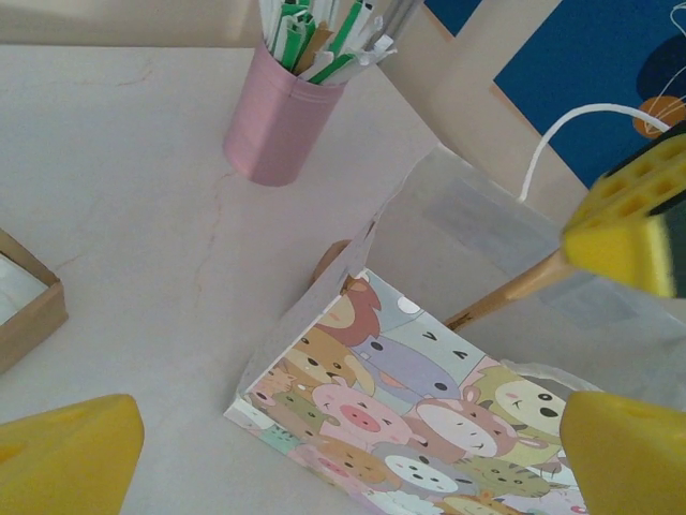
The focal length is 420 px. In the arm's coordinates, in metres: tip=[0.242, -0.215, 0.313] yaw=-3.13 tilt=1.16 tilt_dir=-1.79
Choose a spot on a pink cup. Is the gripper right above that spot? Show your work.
Pink cup: pixel (282, 113)
Spot straight below the gripper: below the image
Error right in the image ≈ 0.015 m
Error up in the image ≈ 0.363 m
Image right, in the arm's axes = (cos(yaw), sin(yaw)) = (cos(-3.13), sin(-3.13)) = (-1.000, -0.012)
Image up, in the arm's axes = (-sin(yaw), cos(yaw)) = (0.012, -1.000)
Move = error right × image right + error up × image up = 0.015 × (-1.000, -0.012) + 0.363 × (0.012, -1.000) = (-0.011, -0.363) m
Goal = tip + move = (0.242, -0.215) + (-0.011, -0.363) = (0.231, -0.578) m
Distance to move = √((-0.011)² + (-0.363)²) = 0.363 m
Lined up (within 0.02 m)? 0.363 ≥ 0.02, so no
